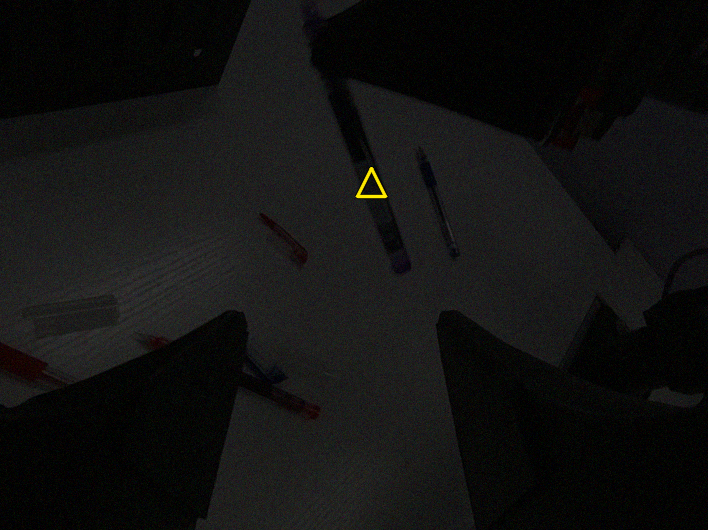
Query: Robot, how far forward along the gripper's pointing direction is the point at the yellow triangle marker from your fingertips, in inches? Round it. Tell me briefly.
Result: Close to 2in.
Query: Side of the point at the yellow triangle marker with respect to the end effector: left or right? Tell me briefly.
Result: I'm going with right.
